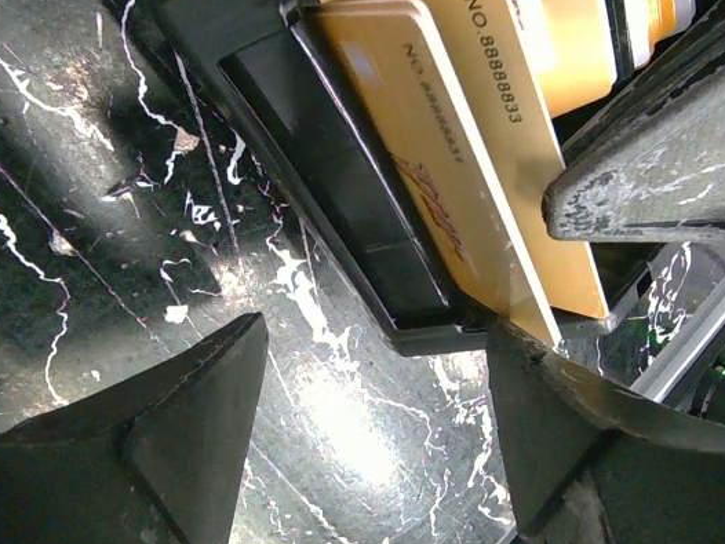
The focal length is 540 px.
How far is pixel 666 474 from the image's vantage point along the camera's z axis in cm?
5.5

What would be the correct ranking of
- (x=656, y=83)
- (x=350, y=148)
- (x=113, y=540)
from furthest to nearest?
(x=350, y=148) → (x=656, y=83) → (x=113, y=540)

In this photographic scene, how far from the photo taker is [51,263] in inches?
5.26

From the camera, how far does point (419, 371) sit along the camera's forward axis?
0.743 feet

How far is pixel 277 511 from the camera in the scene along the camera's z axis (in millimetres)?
208

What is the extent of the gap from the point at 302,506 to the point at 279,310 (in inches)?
3.49

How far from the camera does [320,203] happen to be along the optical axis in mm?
129

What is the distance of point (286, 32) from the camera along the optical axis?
0.10 meters

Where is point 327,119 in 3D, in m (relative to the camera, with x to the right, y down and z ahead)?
(-0.007, -0.033, 0.114)

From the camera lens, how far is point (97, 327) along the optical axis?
145mm

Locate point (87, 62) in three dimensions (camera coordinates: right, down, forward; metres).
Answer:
(-0.063, -0.048, 0.123)

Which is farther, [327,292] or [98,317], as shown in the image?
[327,292]

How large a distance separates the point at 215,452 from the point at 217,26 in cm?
8.2

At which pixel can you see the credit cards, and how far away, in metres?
[447,154], 0.102 metres

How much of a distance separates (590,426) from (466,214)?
0.05 meters

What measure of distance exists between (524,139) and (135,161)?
0.311 ft

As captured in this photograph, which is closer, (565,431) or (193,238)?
(565,431)

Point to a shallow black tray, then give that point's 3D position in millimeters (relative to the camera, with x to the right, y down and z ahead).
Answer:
(310, 113), at (-11, -34, 113)

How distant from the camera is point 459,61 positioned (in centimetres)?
9.8
